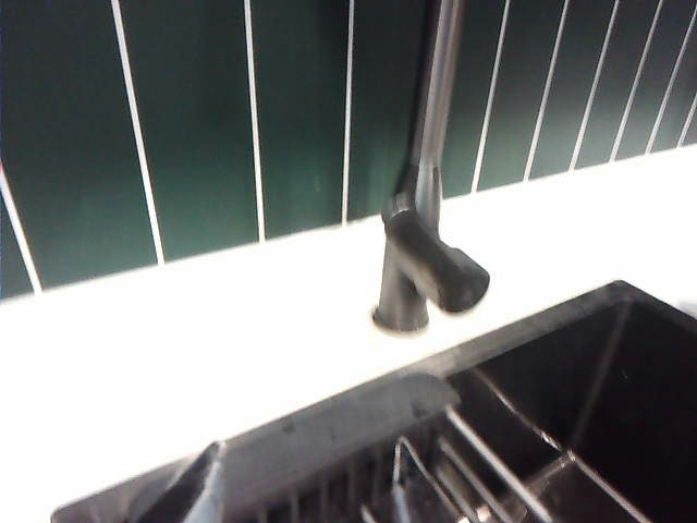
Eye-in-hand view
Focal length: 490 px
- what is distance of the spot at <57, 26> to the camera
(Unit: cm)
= 26.5
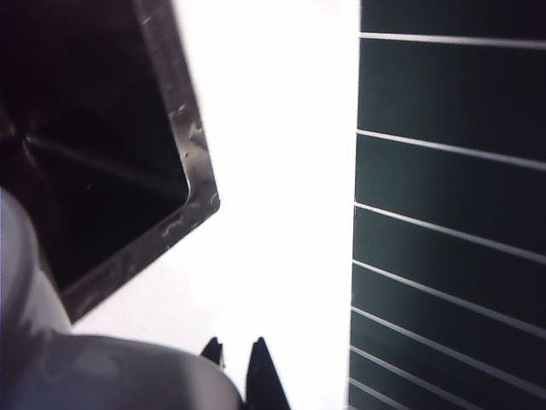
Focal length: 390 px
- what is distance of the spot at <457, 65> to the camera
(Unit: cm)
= 26.2
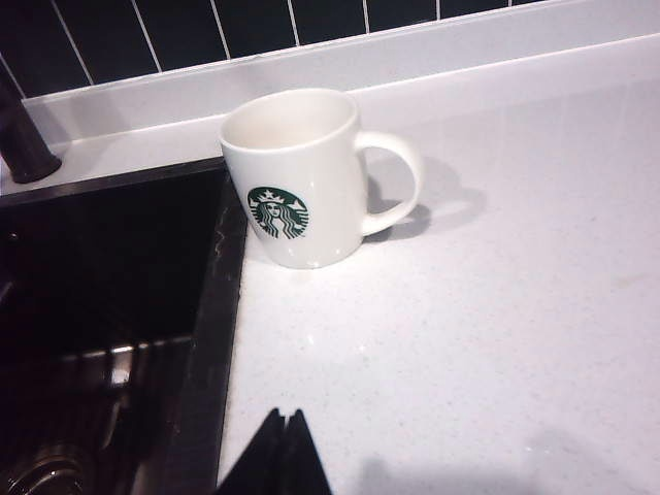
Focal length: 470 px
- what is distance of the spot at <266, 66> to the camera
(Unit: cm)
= 51.0
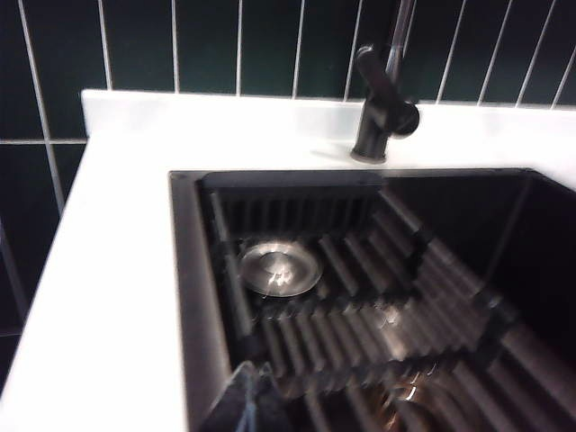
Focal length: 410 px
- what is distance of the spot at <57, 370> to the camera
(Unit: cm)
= 21.8
